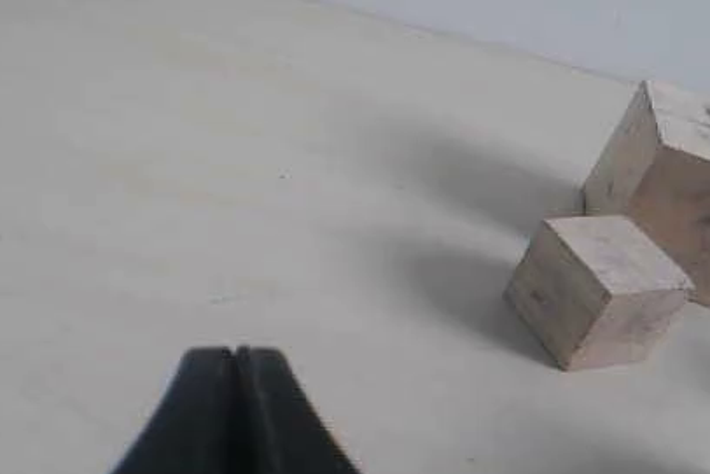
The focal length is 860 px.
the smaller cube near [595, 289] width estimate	7.0 centimetres
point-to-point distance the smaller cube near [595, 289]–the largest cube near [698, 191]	9.4 centimetres
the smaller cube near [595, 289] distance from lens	35.6 centimetres
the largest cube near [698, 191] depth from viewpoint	40.7 centimetres
